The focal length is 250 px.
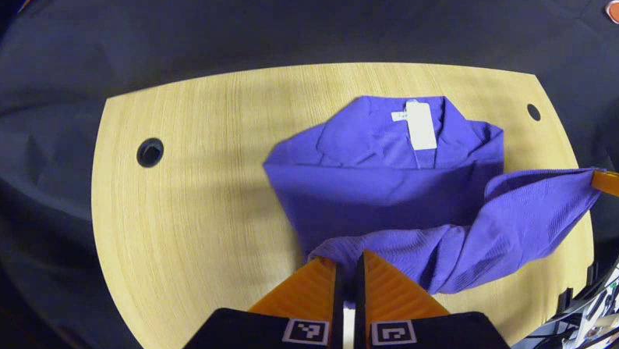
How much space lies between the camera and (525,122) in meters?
0.449

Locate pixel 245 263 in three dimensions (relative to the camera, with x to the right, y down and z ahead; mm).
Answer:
(-101, 153, 351)

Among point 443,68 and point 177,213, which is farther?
point 443,68

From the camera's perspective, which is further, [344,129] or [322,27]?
[344,129]

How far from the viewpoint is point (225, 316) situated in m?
0.076

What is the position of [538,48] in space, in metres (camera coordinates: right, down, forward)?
(0.490, -0.310, 0.299)

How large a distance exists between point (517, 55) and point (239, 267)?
29.66 inches

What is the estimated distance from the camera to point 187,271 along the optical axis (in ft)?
1.111

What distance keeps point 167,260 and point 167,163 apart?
0.183 metres

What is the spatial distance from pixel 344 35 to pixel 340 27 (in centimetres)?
2.6

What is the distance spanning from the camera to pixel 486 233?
0.499ft

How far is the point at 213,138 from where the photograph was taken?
403 mm

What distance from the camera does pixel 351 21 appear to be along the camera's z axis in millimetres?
285

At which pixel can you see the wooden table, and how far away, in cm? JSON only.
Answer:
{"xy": [192, 212], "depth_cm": 36.6}

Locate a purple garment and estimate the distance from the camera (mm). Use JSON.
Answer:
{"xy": [387, 181], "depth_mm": 389}

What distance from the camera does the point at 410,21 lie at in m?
0.281

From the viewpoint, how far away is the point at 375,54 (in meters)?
0.401

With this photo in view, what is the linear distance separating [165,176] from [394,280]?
0.399m

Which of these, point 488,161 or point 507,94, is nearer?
point 488,161
